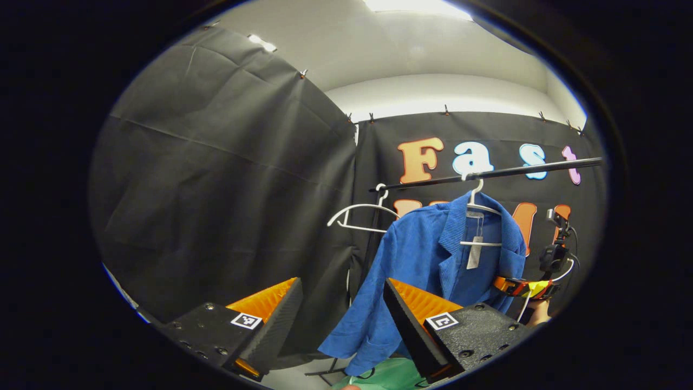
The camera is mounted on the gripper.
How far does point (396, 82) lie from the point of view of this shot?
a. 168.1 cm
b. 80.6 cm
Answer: a. 168.1 cm
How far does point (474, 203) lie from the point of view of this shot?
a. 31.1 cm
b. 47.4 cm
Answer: a. 31.1 cm
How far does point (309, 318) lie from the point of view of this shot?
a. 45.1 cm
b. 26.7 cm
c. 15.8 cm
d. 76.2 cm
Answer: d. 76.2 cm
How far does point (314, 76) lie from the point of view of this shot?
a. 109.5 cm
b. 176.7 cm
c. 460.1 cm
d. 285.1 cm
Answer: b. 176.7 cm
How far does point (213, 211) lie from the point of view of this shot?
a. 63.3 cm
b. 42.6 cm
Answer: b. 42.6 cm
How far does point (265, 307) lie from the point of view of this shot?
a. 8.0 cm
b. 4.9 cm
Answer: a. 8.0 cm
